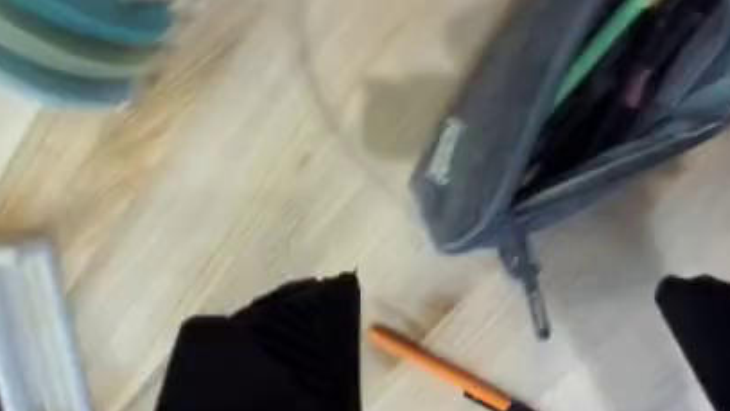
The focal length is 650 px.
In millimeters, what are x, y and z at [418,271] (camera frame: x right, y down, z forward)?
(38, 47, 456)

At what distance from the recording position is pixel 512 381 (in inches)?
18.26

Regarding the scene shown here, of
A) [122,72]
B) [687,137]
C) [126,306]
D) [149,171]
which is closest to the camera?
[687,137]

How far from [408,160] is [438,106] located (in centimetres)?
4.1

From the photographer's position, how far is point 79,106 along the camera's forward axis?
14.75 inches

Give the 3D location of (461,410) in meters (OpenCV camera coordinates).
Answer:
(0.072, 0.152, 0.477)

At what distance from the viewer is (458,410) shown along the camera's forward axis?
1.565ft

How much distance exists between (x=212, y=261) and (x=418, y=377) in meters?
0.18

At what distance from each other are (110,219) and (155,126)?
0.08 meters

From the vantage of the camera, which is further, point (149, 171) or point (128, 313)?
point (128, 313)

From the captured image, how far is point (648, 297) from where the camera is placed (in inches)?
16.99

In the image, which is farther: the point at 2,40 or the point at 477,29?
the point at 477,29

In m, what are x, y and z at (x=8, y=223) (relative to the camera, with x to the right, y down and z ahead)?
(-0.278, 0.014, 0.507)

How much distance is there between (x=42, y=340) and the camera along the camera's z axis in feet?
1.68

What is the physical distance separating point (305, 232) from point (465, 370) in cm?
15.3

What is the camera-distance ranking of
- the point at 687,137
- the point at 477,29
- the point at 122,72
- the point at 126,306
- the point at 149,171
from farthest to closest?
the point at 126,306 → the point at 149,171 → the point at 477,29 → the point at 122,72 → the point at 687,137

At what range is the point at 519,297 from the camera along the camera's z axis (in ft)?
1.47

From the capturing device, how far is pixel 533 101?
331 mm

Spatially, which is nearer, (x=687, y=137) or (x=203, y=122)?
(x=687, y=137)

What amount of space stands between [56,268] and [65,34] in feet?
0.74

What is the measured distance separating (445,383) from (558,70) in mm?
248

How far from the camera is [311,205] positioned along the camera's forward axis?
1.505 ft

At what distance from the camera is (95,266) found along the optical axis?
1.651 feet
